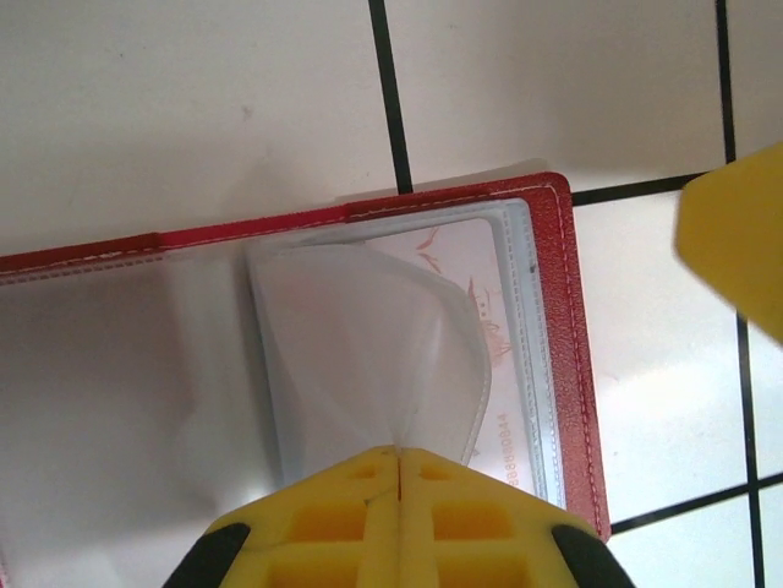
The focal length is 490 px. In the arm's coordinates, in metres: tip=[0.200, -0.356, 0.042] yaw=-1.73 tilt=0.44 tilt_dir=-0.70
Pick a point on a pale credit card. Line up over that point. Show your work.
Pale credit card: pixel (515, 406)
Spot straight below the gripper: (374, 434)
Gap right in the picture ≈ 0.041 m
Gap up in the picture ≈ 0.002 m
Picture right, in the arm's axes = (cos(yaw), sin(yaw)) = (cos(-1.73), sin(-1.73)) = (-0.159, -0.987)
Picture up, in the arm's axes = (-sin(yaw), cos(yaw)) = (0.987, -0.159)
Move = gap right × picture right + gap up × picture up = 0.041 × (-0.159, -0.987) + 0.002 × (0.987, -0.159) = (-0.005, -0.041) m
New position = tip + move = (0.200, -0.356) + (-0.005, -0.041) = (0.195, -0.397) m
Distance to move = √((-0.005)² + (-0.041)²) = 0.041 m
Lined up to begin with (within 0.02 m)? 0.041 ≥ 0.02, so no
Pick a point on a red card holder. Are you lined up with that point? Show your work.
Red card holder: pixel (580, 355)
Spot straight below the gripper: (374, 434)
Gap right in the picture ≈ 0.062 m
Gap up in the picture ≈ 0.014 m
Picture right, in the arm's axes = (cos(yaw), sin(yaw)) = (cos(-1.73), sin(-1.73)) = (-0.159, -0.987)
Picture up, in the arm's axes = (-sin(yaw), cos(yaw)) = (0.987, -0.159)
Move = gap right × picture right + gap up × picture up = 0.062 × (-0.159, -0.987) + 0.014 × (0.987, -0.159) = (0.004, -0.063) m
New position = tip + move = (0.200, -0.356) + (0.004, -0.063) = (0.204, -0.419) m
Distance to move = √(0.004² + (-0.063)²) = 0.063 m
Lined up (within 0.02 m)? 0.063 ≥ 0.02, so no
